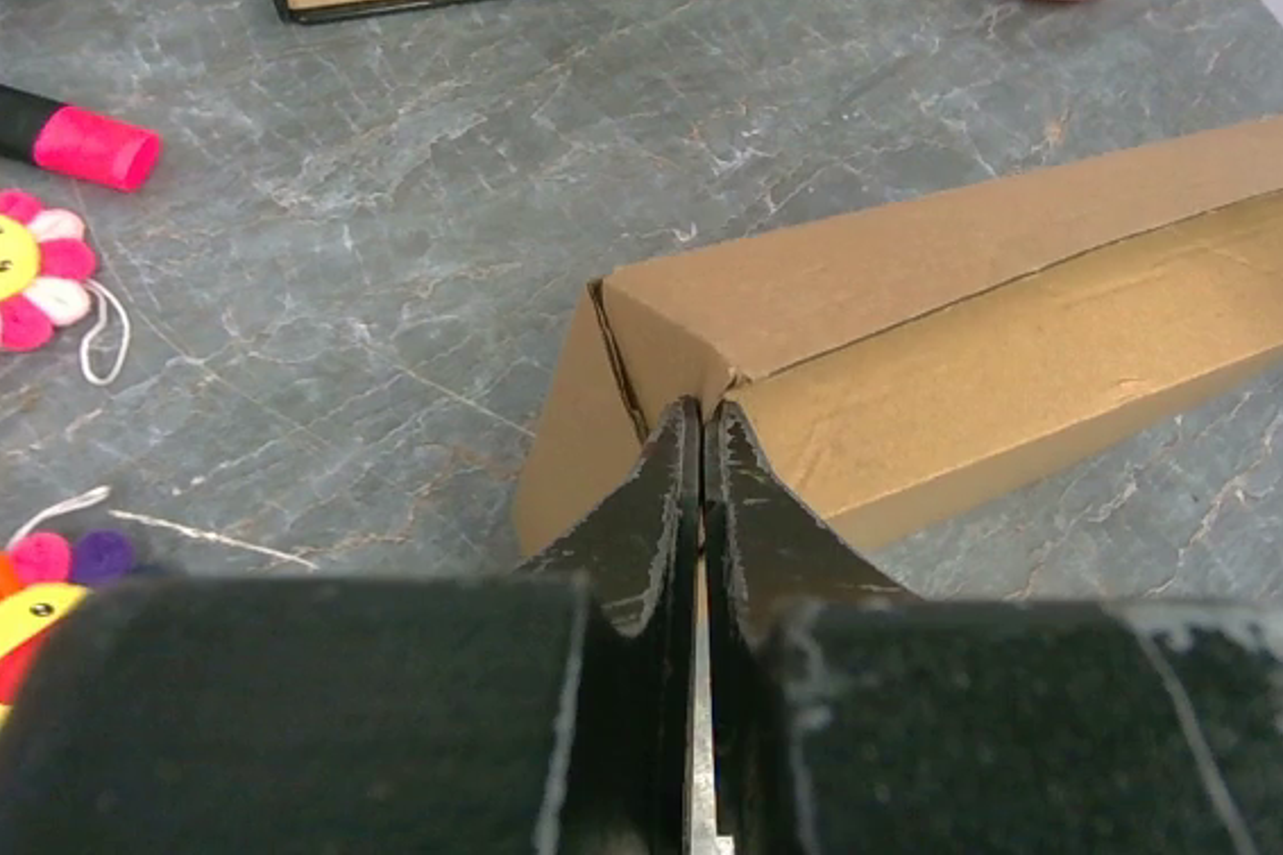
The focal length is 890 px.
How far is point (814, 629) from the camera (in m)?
0.034
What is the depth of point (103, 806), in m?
0.030
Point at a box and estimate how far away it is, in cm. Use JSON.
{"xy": [925, 354], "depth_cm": 20.3}
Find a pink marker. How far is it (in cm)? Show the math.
Pixel: (51, 134)
Opposite edges: (53, 172), (72, 106)
Apparent size = √((72 - 53)² + (172 - 106)²) = 69 px
True size ≈ 2.6 cm
Distance = focal length · true size / apparent size = 890 · 2.6 / 69 = 33.5 cm
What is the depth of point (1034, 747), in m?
0.031
